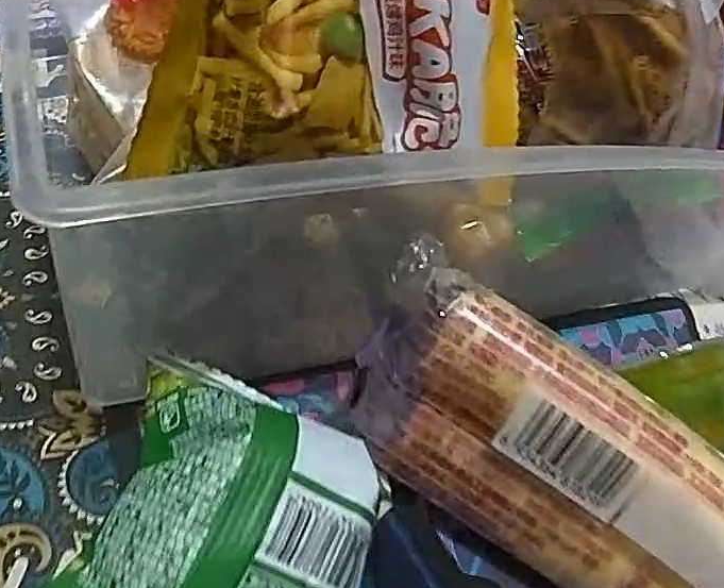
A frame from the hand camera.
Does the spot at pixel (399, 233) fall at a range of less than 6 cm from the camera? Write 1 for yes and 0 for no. 0
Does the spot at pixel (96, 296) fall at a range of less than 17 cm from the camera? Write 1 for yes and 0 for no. 1
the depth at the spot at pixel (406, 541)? That's 10.0 cm.
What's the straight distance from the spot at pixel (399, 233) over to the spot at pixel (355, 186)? Somewhere around 2.1 cm.
